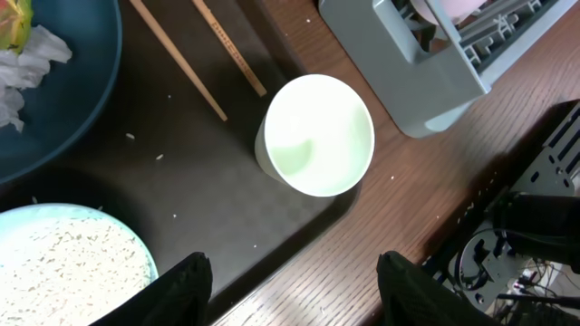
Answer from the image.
Lining my fingers up with the rice takes a sideways move of 14.8cm left.
The forward offset of the rice from the gripper's fingertips along the approach axis is 7.6cm.
